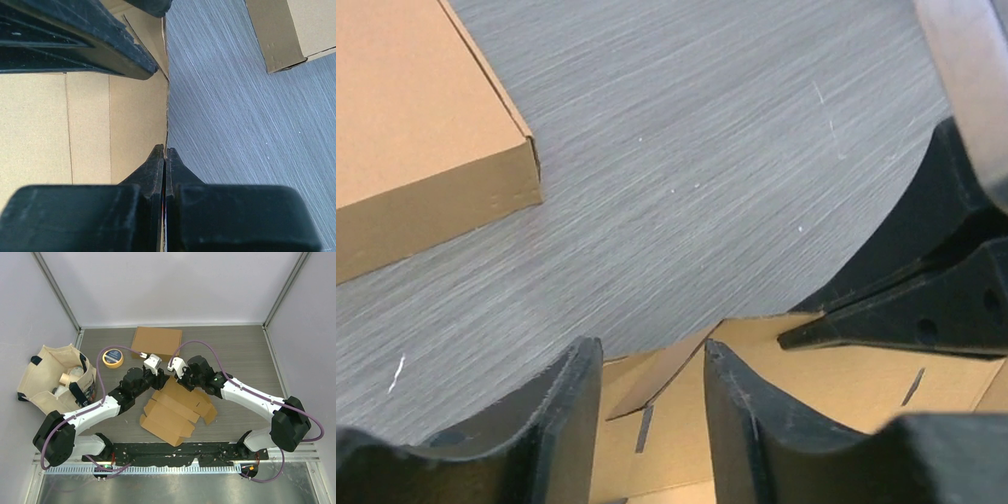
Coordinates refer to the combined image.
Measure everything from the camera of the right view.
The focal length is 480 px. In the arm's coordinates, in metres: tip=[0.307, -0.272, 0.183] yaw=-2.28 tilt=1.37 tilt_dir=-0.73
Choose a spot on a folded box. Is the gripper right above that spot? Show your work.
Folded box: pixel (384, 146)
Where the gripper would land: (621, 447)
Error right in the image: about -0.156 m
Error up in the image: about 0.160 m
Image right, in the arm's axes = (cos(yaw), sin(yaw)) = (cos(-2.28), sin(-2.28)) = (-0.651, -0.759)
Image up, in the arm's axes = (-sin(yaw), cos(yaw)) = (0.759, -0.651)
Move = error right * image right + error up * image up = -0.156 * (-0.651, -0.759) + 0.160 * (0.759, -0.651) = (0.223, 0.014) m
New position = tip + move = (0.307, -0.272) + (0.223, 0.014) = (0.530, -0.258) m
Length of the move = sqrt(0.223^2 + 0.014^2) = 0.223 m
Lined up (within 0.02 m)? 0.223 >= 0.02, so no
